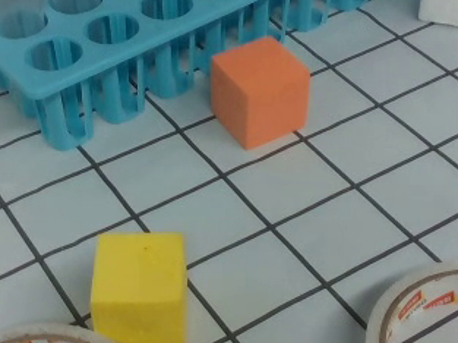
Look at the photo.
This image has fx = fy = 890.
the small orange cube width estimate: 5.2 centimetres
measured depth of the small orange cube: 41.0 centimetres
